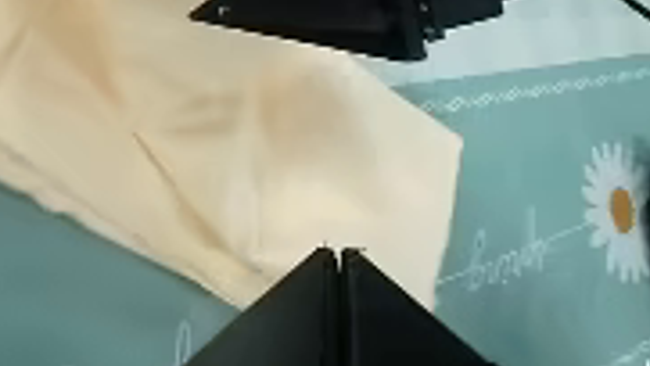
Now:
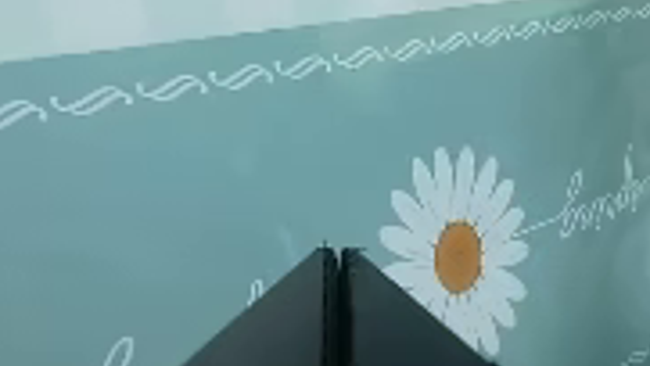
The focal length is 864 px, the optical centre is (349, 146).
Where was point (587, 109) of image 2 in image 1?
[486, 177]
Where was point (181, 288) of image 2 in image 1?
[113, 329]
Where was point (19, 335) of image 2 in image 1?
out of view
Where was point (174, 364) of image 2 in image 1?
out of view
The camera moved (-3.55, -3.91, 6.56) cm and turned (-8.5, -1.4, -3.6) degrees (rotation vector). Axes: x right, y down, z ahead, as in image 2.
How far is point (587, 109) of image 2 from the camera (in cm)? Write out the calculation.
Match in image 1: (486, 177)
Lens distortion: small
Corrected for the turn = (486, 177) rotated by (8.5, 1.4, 3.6) degrees = (510, 58)
Disparity in x = 510 − 587 = -77 px
Pixels from centre = 510 − 349 = 161 px
Depth = (focal length × move right − pixels from centre × move ahead) / disparity = (864 × (-3.55) − 161 × 6.56) / (-77) = (-3067.2 − 1056.16) / (-77) = -4123.36 / (-77) = 53.6 cm
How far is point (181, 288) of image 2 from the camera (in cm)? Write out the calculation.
Match in image 1: (113, 329)
Lens distortion: small
Corrected for the turn = (113, 329) rotated by (8.5, 1.4, 3.6) degrees = (133, 184)
Disparity in y = 184 − 288 = -104 px
Pixels from centre = 184 − 146 = 38 px
Depth = (focal length × move down − pixels from centre × move ahead) / disparity = (864 × (-3.91) − 38 × 6.56) / (-104) = (-3378.24 − 249.28) / (-104) = -3627.52 / (-104) = 34.9 cm
